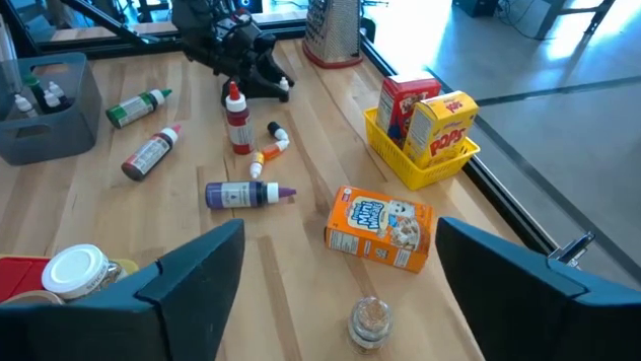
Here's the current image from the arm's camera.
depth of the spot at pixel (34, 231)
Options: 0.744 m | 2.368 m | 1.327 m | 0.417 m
0.417 m
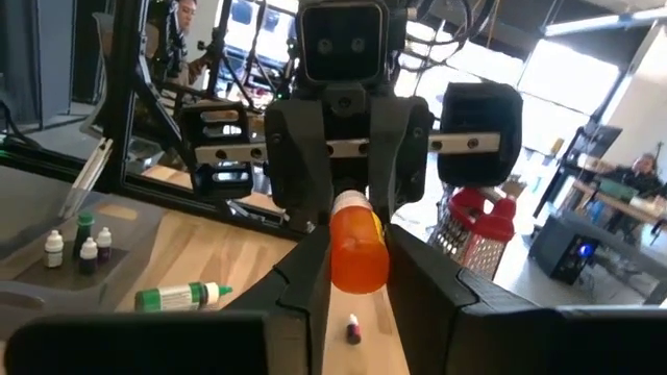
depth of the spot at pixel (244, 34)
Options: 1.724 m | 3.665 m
3.665 m
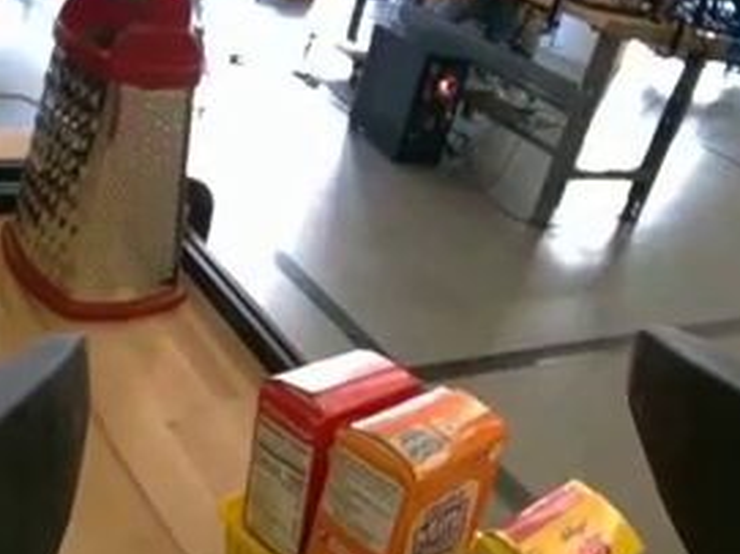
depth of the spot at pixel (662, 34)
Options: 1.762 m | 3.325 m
3.325 m
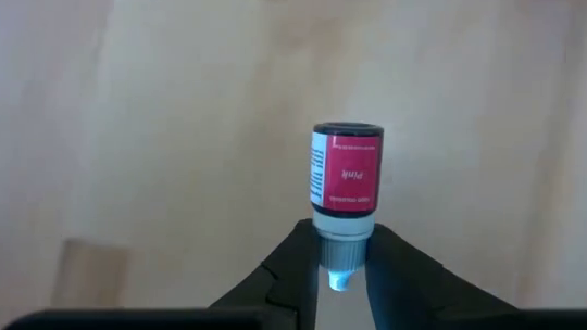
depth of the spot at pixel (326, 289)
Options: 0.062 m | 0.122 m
0.122 m
